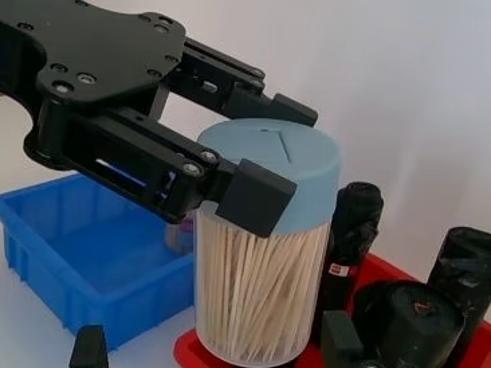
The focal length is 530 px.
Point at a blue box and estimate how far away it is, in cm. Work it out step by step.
Location: (86, 249)
Endpoints: (34, 187), (159, 322)
Span in pixels = sqrt((159 - 34)^2 + (322 - 187)^2) = 184 px
Actual span ≈ 17.9 cm
Depth = focal length * actual span / span in pixels = 530 * 17.9 / 184 = 51.6 cm
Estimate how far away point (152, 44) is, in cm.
18.8
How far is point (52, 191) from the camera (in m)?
0.53
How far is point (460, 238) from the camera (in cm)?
38.7
